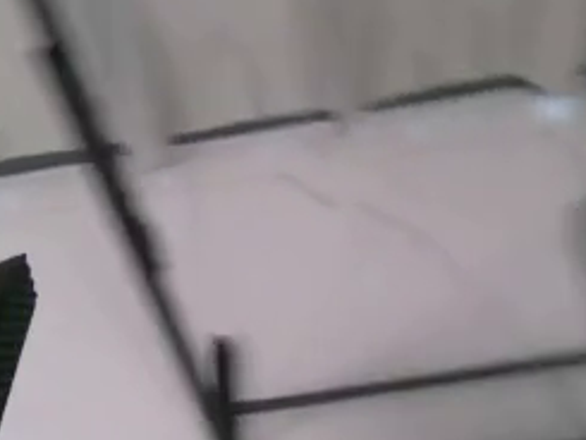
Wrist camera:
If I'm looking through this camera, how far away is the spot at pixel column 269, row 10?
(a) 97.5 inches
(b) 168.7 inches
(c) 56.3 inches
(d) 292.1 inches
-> c
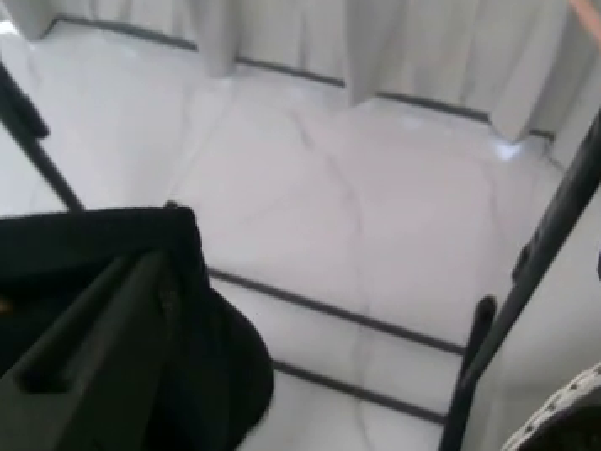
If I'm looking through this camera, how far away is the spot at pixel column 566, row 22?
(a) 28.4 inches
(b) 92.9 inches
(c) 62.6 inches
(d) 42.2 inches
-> d
